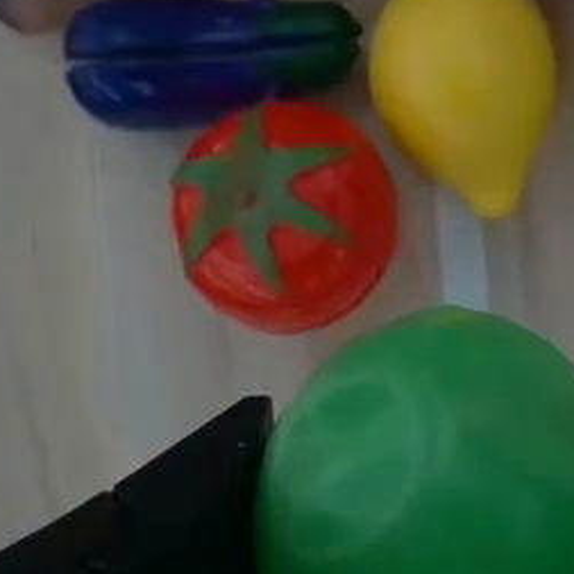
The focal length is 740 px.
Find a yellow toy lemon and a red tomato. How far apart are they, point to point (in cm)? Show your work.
Yellow toy lemon: at (463, 62), depth: about 15.6 cm
Red tomato: at (282, 178), depth: about 15.6 cm
Difference across the image: about 4.6 cm
Depth difference = 15.6 - 15.6 = 0.0 cm
Total distance = sqrt(difference across the image^2 + depth difference^2) = sqrt(4.6^2 + 0.0^2) = 4.6 cm
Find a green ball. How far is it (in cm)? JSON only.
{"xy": [448, 509], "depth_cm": 7.0}
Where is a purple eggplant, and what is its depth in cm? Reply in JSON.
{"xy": [180, 60], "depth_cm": 17.7}
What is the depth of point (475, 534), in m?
0.070
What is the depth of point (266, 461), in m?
0.084
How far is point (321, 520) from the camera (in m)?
0.074
